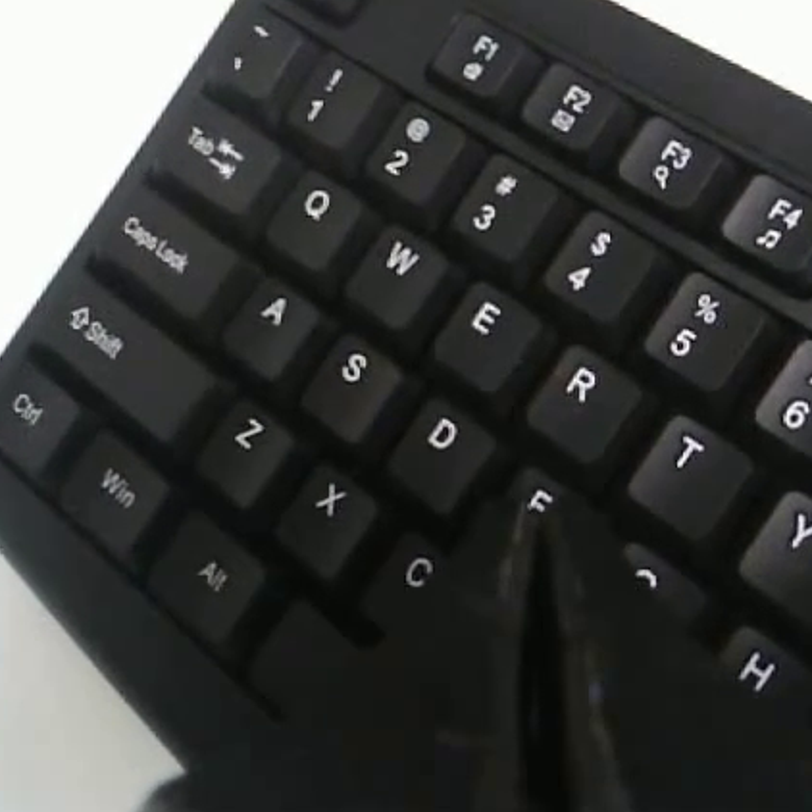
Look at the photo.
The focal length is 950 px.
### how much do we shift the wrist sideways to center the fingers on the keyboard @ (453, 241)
left: 0.5 inches

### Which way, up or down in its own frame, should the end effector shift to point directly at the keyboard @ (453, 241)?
up

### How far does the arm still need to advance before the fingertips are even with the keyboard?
2.1 inches

